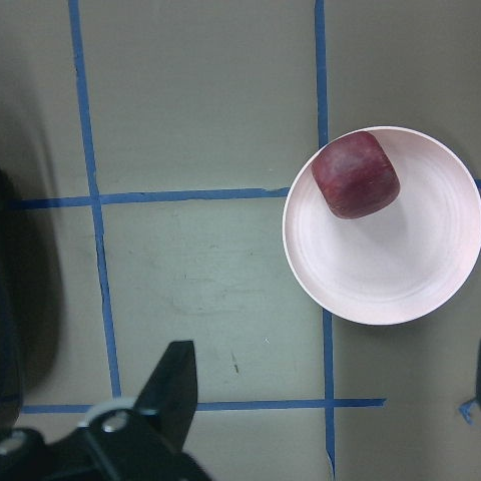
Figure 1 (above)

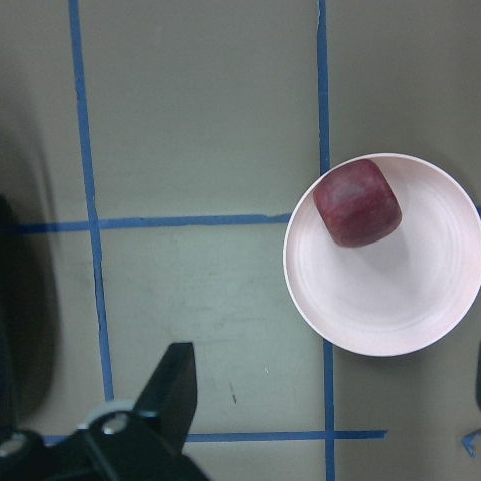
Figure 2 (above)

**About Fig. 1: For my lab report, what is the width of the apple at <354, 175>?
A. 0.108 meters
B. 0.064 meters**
B

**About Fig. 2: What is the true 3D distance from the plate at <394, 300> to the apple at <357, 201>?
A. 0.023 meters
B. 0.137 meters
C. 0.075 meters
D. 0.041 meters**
B

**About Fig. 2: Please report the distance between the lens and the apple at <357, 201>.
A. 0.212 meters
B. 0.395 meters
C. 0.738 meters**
B

